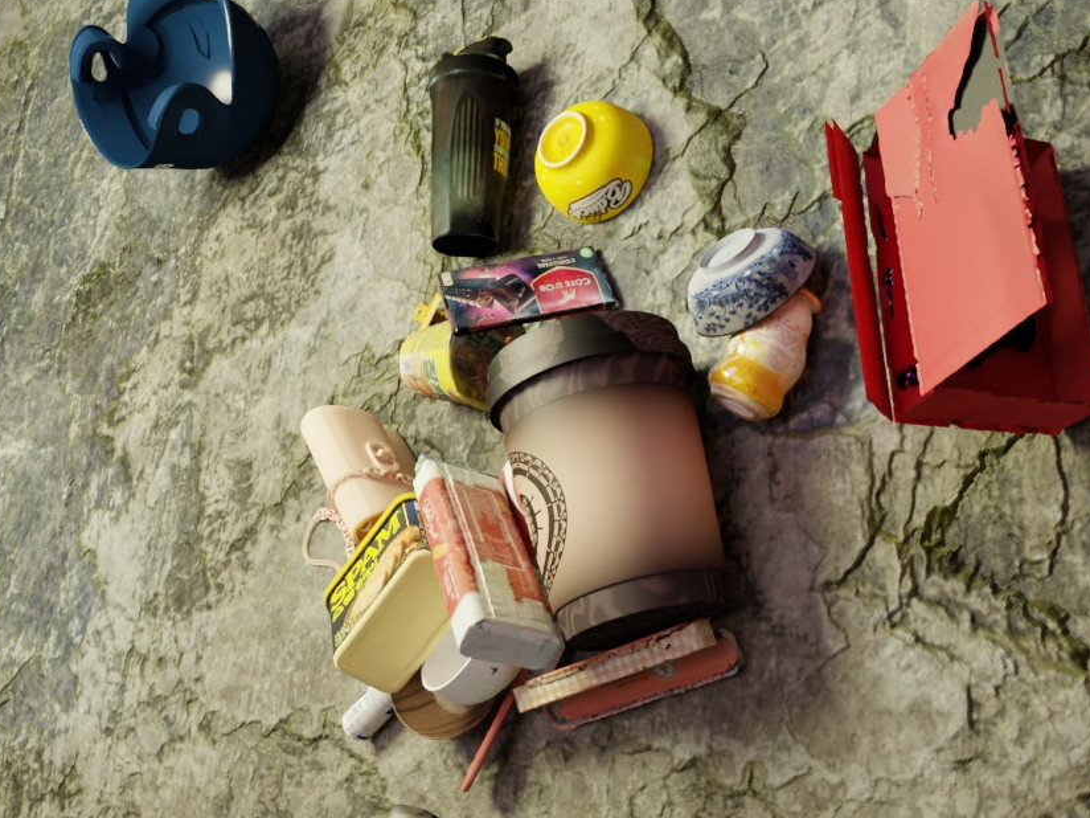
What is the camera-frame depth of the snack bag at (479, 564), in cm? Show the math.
Edges: (444, 461), (520, 669)
True span across the view ≈ 17.6 cm
Apparent span = sqrt((520 - 444)^2 + (669 - 461)^2) = 221 px
Focal length ≈ 1210 px
Distance from the camera = focal length * true span / apparent span = 1210 * 17.6 / 221 = 96.4 cm
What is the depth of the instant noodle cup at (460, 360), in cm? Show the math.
Edges: (407, 335), (520, 335)
True span across the view ≈ 10.8 cm
Apparent span = 520 - 407 = 113 px
Distance from the camera = focal length * true span / apparent span = 1210 * 10.8 / 113 = 115.6 cm
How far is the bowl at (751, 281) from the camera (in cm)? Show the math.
Edges: (697, 333), (813, 248)
True span across the view ≈ 11.4 cm
Apparent span = sqrt((813 - 697)^2 + (333 - 248)^2) = 144 px
Distance from the camera = focal length * true span / apparent span = 1210 * 11.4 / 144 = 95.8 cm
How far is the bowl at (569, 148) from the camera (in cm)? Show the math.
Edges: (555, 117), (606, 216)
True span across the view ≈ 10.6 cm
Apparent span = sqrt((606 - 555)^2 + (216 - 117)^2) = 111 px
Distance from the camera = focal length * true span / apparent span = 1210 * 10.6 / 111 = 115.5 cm
